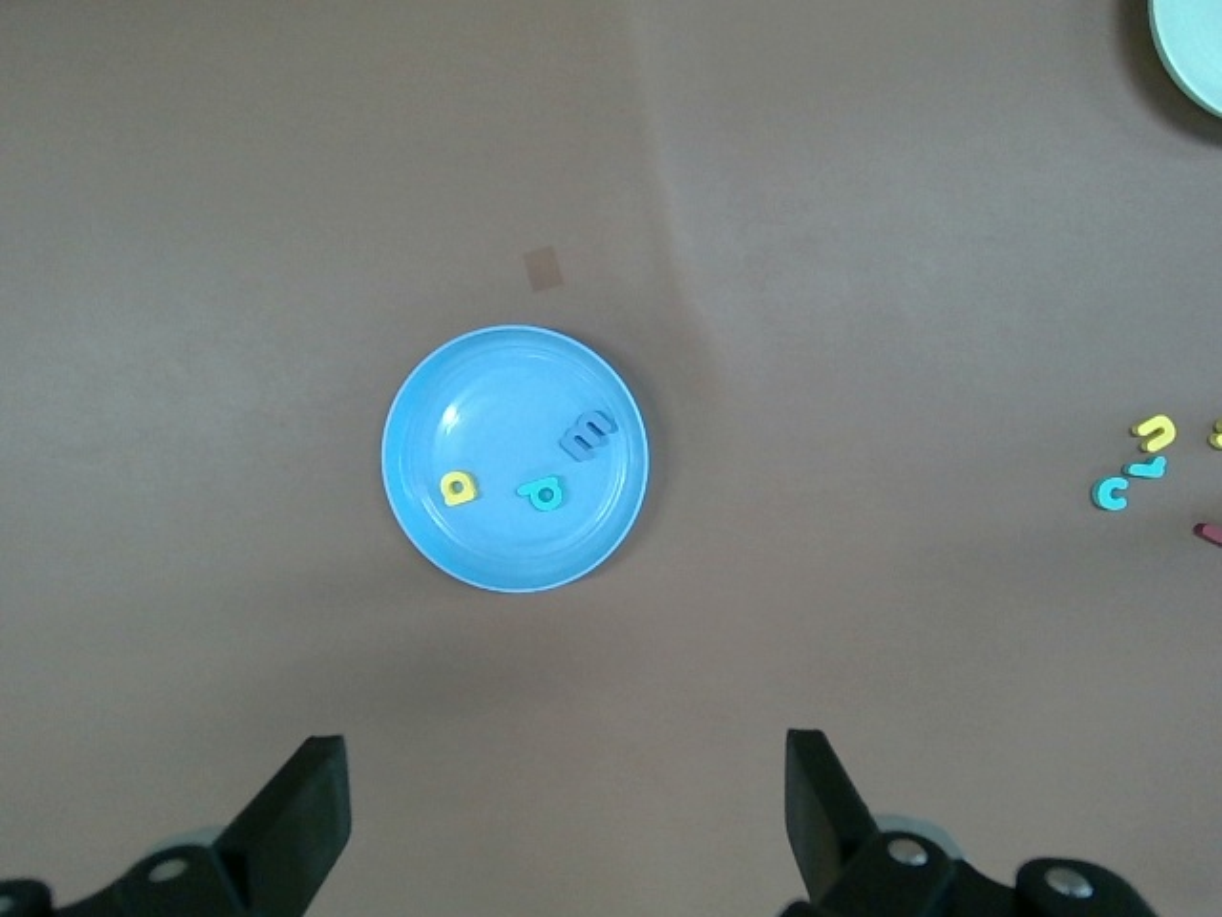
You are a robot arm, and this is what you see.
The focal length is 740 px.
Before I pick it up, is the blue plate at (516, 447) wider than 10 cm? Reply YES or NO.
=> YES
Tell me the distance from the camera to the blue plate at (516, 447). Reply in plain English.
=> Depth: 56.6 cm.
